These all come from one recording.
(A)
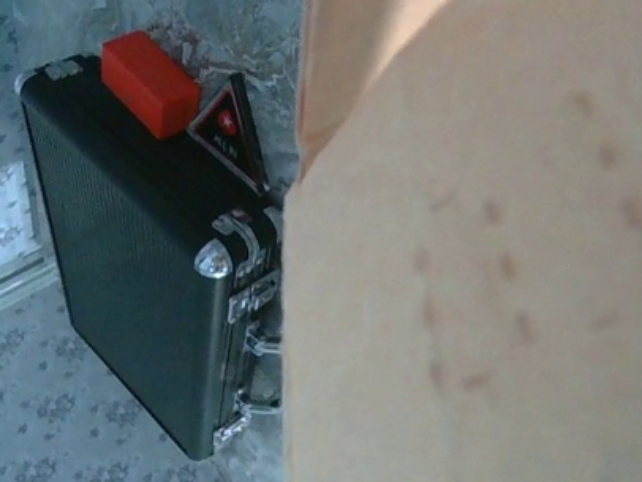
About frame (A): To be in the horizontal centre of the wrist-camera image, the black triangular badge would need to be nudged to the right.
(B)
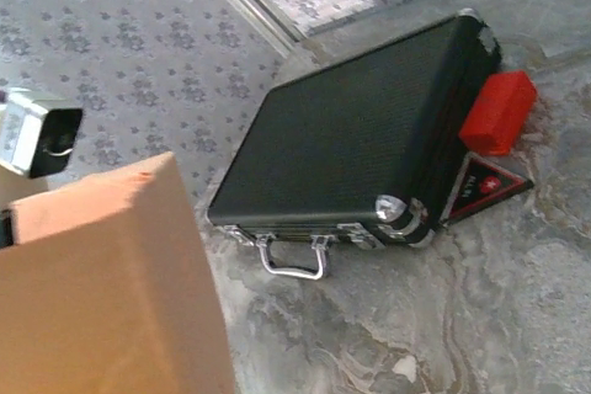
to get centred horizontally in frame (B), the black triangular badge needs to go left.
